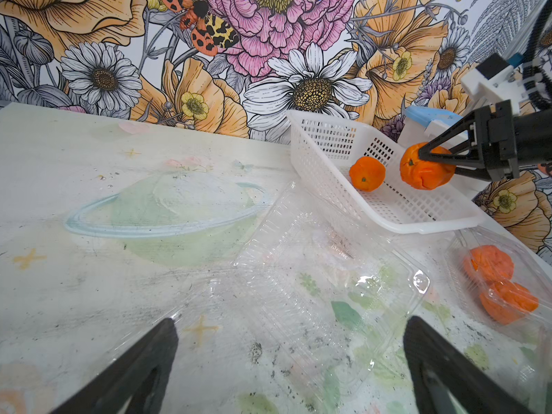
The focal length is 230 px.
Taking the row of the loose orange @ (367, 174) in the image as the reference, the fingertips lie below it.
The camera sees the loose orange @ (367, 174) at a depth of 502 mm.
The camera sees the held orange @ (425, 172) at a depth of 340 mm.
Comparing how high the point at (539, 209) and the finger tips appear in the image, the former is higher.
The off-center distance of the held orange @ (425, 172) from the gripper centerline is 193 mm to the right.
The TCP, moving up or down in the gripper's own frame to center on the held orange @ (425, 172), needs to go 31 mm down.
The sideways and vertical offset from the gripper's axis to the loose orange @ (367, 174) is 160 mm to the right and 91 mm down.
